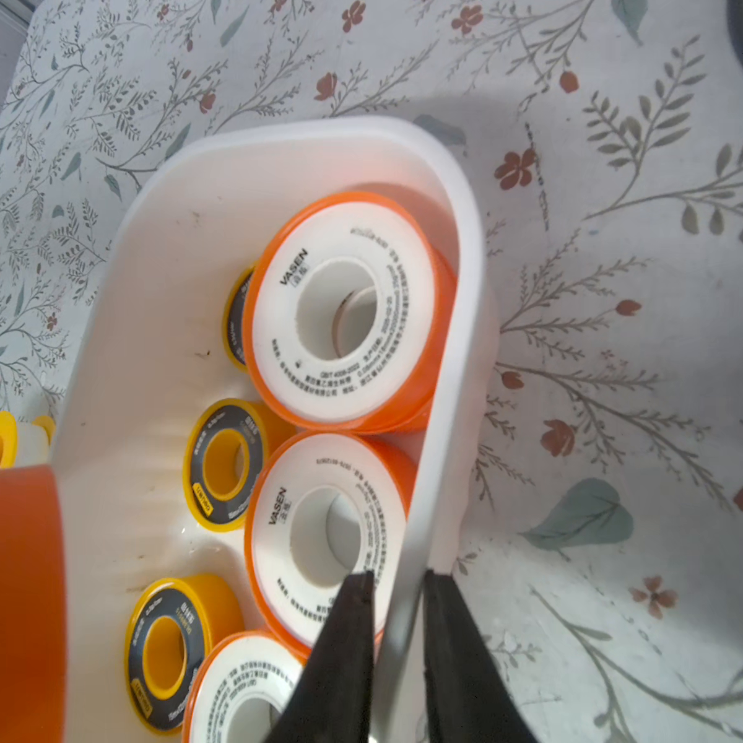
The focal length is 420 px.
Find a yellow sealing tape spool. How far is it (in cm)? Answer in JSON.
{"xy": [186, 615], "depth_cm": 17.9}
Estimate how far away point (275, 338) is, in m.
0.14
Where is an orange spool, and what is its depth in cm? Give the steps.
Position in the image: (342, 364)
Opposite edges: (322, 430), (373, 193)
Apparent size = sqrt((373 - 322)^2 + (430 - 193)^2) = 242 px
True size ≈ 7.1 cm
Distance = focal length * true size / apparent size = 420 * 7.1 / 242 = 12.3 cm
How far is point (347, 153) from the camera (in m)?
0.14
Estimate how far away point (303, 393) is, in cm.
13.2
